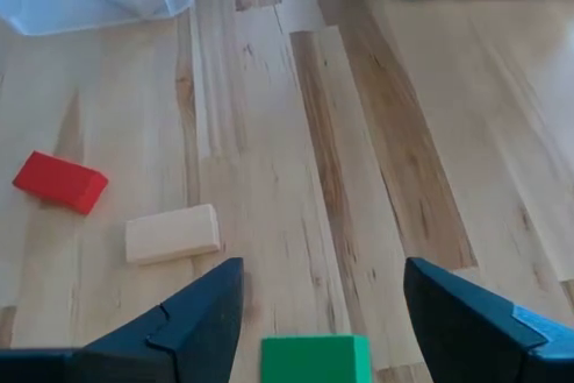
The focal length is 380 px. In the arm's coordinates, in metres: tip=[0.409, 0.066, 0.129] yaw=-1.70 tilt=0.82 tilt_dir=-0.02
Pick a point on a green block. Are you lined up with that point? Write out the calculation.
Green block: pixel (313, 363)
Spot straight below the gripper: (336, 331)
Error right in the picture ≈ -0.015 m
Error up in the picture ≈ -0.017 m
Picture right, in the arm's axes = (cos(yaw), sin(yaw)) = (cos(-1.70), sin(-1.70)) = (-0.129, -0.992)
Picture up, in the arm's axes = (-sin(yaw), cos(yaw)) = (0.992, -0.129)
Move = error right × picture right + error up × picture up = -0.015 × (-0.129, -0.992) + (-0.017) × (0.992, -0.129) = (-0.015, 0.017) m
Goal = tip + move = (0.409, 0.066) + (-0.015, 0.017) = (0.394, 0.083) m
Length of the move = √((-0.015)² + 0.017²) = 0.023 m
Lined up (within 0.02 m)? 0.023 ≥ 0.02, so no
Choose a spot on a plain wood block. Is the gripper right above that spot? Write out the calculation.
Plain wood block: pixel (176, 234)
Spot straight below the gripper: (336, 331)
Error right in the picture ≈ -0.105 m
Error up in the picture ≈ 0.064 m
Picture right, in the arm's axes = (cos(yaw), sin(yaw)) = (cos(-1.70), sin(-1.70)) = (-0.129, -0.992)
Picture up, in the arm's axes = (-sin(yaw), cos(yaw)) = (0.992, -0.129)
Move = error right × picture right + error up × picture up = -0.105 × (-0.129, -0.992) + 0.064 × (0.992, -0.129) = (0.077, 0.096) m
Goal = tip + move = (0.409, 0.066) + (0.077, 0.096) = (0.486, 0.162) m
Length of the move = √(0.077² + 0.096²) = 0.123 m
Lined up (within 0.02 m)? 0.123 ≥ 0.02, so no
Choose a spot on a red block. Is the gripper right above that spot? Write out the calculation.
Red block: pixel (57, 179)
Spot straight below the gripper: (336, 331)
Error right in the picture ≈ -0.201 m
Error up in the picture ≈ 0.108 m
Picture right, in the arm's axes = (cos(yaw), sin(yaw)) = (cos(-1.70), sin(-1.70)) = (-0.129, -0.992)
Picture up, in the arm's axes = (-sin(yaw), cos(yaw)) = (0.992, -0.129)
Move = error right × picture right + error up × picture up = -0.201 × (-0.129, -0.992) + 0.108 × (0.992, -0.129) = (0.133, 0.185) m
Goal = tip + move = (0.409, 0.066) + (0.133, 0.185) = (0.542, 0.251) m
Length of the move = √(0.133² + 0.185²) = 0.228 m
Lined up (within 0.02 m)? 0.228 ≥ 0.02, so no
